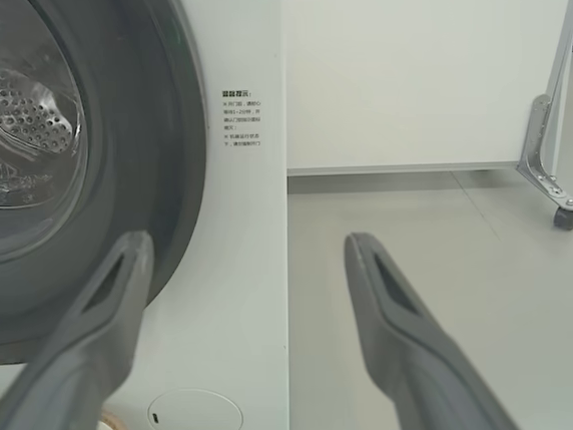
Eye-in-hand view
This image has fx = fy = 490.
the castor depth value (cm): 102.1
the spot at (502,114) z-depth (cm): 107.6
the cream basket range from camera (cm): not in the image
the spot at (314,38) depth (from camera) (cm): 96.1
